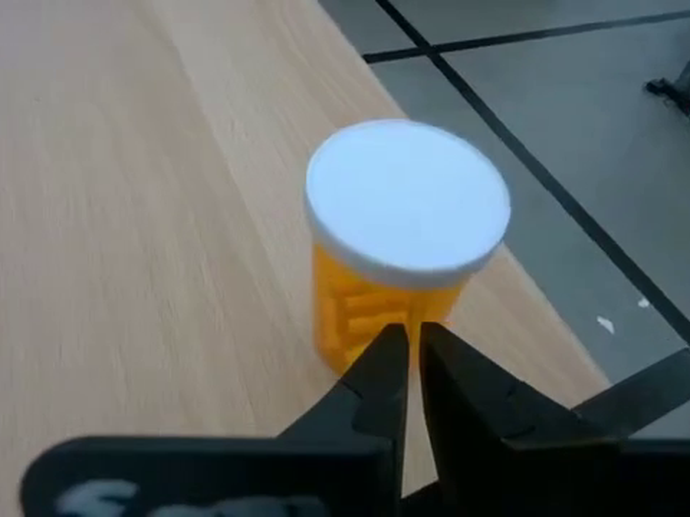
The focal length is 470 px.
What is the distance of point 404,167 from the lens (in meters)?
0.095

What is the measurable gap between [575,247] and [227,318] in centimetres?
153.3

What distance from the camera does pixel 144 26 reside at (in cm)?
24.9

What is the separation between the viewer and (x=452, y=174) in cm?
9.5

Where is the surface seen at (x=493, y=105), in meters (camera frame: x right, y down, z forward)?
(0.613, -0.629, 1.889)

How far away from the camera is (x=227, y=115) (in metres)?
0.214

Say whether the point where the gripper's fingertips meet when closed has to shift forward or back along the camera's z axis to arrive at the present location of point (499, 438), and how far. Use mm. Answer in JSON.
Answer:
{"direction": "back", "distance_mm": 52}

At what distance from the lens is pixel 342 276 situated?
0.098m

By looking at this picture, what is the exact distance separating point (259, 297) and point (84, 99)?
0.430ft

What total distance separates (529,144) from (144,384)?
185.3 centimetres

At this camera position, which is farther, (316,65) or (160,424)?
(316,65)

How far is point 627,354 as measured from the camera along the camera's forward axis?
4.122 ft

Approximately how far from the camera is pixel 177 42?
0.243 m

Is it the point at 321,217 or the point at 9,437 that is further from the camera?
the point at 9,437

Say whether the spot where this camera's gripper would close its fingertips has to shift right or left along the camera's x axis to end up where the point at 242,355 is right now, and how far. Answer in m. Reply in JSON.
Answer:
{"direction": "left", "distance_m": 0.048}

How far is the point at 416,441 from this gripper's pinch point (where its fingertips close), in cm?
4.6

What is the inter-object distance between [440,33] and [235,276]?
2337 millimetres

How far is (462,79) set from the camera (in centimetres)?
197.9

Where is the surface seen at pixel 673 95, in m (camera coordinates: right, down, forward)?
(1.487, -0.739, 2.028)

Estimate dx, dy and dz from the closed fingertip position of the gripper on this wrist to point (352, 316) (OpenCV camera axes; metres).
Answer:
(-0.013, -0.005, 0.008)

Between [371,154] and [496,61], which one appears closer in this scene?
[371,154]

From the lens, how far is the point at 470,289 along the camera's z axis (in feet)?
0.562

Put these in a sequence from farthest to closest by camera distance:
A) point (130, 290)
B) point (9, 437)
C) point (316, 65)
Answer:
point (316, 65)
point (130, 290)
point (9, 437)

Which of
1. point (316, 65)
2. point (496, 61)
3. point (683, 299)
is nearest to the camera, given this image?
point (316, 65)

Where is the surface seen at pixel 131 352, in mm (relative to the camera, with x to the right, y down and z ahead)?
(-66, 29, 146)

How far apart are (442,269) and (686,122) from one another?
2.447 m

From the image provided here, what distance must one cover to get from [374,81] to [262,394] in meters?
0.172
